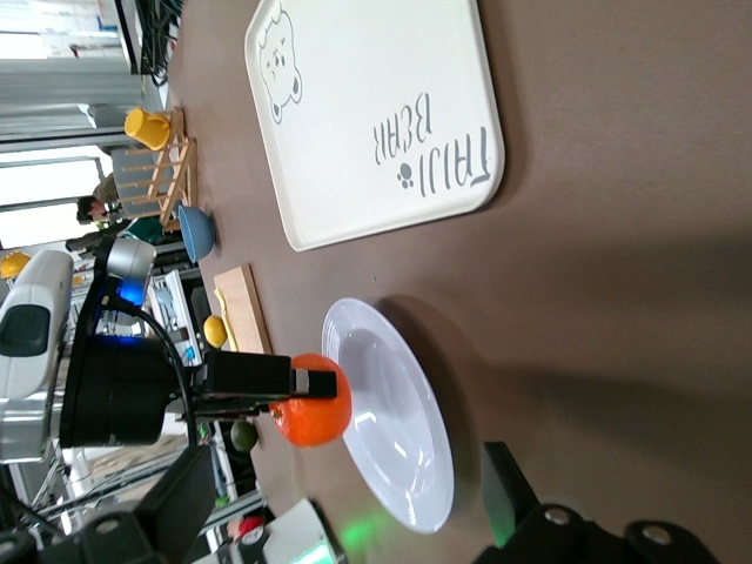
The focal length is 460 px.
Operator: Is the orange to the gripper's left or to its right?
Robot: Left.
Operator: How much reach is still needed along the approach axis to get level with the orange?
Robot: 24.0 centimeters.
